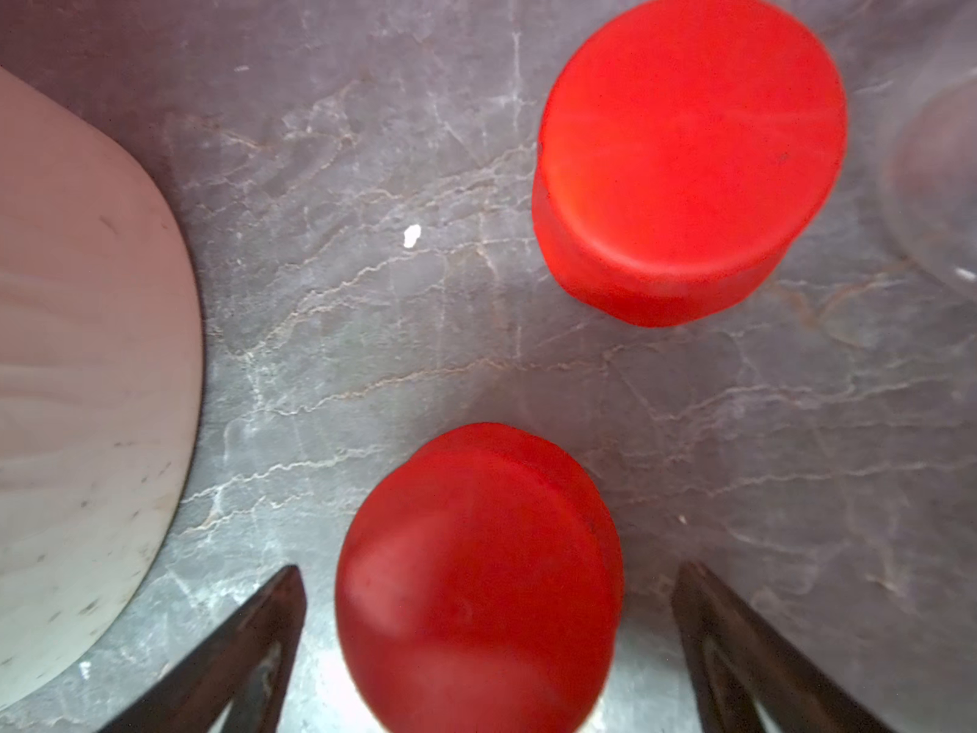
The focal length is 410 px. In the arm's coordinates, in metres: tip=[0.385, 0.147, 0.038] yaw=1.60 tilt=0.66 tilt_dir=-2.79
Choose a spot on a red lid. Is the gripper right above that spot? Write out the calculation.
Red lid: at (694, 133)
Spot straight below the gripper: (488, 593)
Error right in the image ≈ 0.048 m
Error up in the image ≈ 0.095 m
Image right, in the arm's axes = (cos(yaw), sin(yaw)) = (cos(1.60), sin(1.60)) = (-0.029, 1.000)
Image up, in the arm's axes = (-sin(yaw), cos(yaw)) = (-1.000, -0.029)
Move = error right × image right + error up × image up = 0.048 × (-0.029, 1.000) + 0.095 × (-1.000, -0.029) = (-0.096, 0.045) m
Goal = tip + move = (0.385, 0.147) + (-0.096, 0.045) = (0.289, 0.192) m
Distance to move = √((-0.096)² + 0.045²) = 0.106 m
Lined up (within 0.02 m)? 0.106 ≥ 0.02, so no
